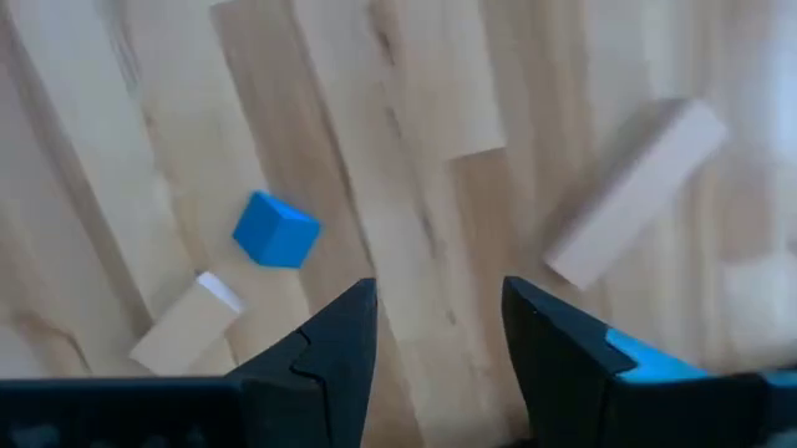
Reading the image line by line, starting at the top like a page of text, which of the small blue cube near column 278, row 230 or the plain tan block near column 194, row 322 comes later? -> The plain tan block
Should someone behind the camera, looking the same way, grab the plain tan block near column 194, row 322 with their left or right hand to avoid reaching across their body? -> Left
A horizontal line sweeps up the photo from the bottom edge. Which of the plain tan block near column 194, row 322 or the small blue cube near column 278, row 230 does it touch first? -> The plain tan block
